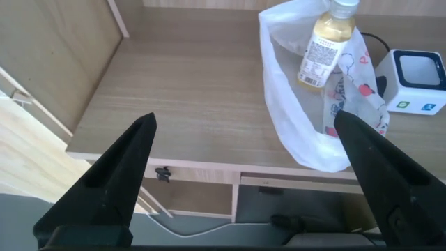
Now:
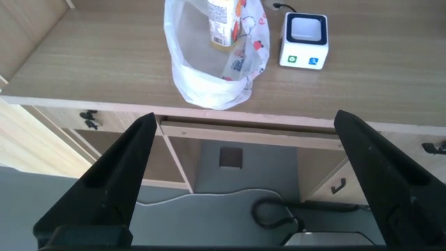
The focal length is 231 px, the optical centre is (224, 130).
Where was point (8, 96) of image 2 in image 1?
[75, 152]
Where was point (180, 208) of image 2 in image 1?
[221, 240]
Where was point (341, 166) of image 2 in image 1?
hidden
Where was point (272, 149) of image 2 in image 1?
hidden
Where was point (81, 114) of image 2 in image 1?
[156, 170]
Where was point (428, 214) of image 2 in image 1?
on the gripper
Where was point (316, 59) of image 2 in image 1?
[433, 105]
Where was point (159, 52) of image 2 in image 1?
[239, 93]
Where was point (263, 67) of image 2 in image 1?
[387, 122]
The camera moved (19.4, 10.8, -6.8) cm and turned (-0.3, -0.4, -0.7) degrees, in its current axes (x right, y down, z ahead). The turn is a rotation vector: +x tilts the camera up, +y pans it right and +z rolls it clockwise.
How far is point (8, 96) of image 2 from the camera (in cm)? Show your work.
Same point in image 1: (75, 152)
Lens distortion: too large to triangulate
Estimated depth ≈ 48.1 cm
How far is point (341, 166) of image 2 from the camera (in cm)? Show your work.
Same point in image 1: hidden, so can't triangulate
Estimated depth ≈ 67.2 cm
